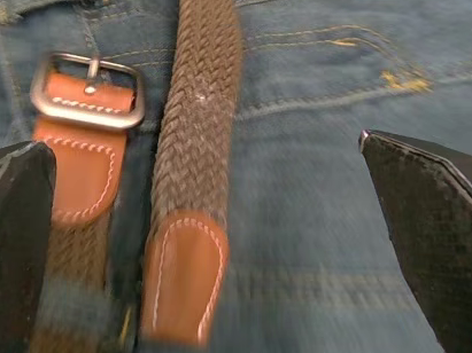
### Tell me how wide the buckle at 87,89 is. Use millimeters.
37 millimeters

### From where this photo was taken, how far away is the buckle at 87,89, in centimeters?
14.8 centimeters

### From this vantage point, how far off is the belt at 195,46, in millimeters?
153 millimeters

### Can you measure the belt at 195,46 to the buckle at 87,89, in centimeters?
3.9 centimeters

